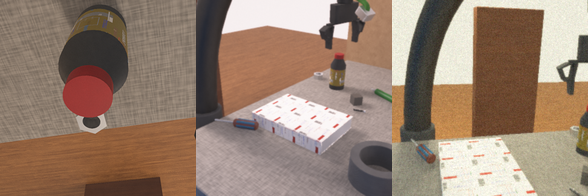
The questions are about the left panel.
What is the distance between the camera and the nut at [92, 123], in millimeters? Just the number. 304
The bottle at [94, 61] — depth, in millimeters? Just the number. 158
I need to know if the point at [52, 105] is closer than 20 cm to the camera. no
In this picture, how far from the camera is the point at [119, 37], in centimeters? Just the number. 18.6
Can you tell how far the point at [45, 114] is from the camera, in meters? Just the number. 0.312
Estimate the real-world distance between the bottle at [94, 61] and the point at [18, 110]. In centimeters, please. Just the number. 18.4
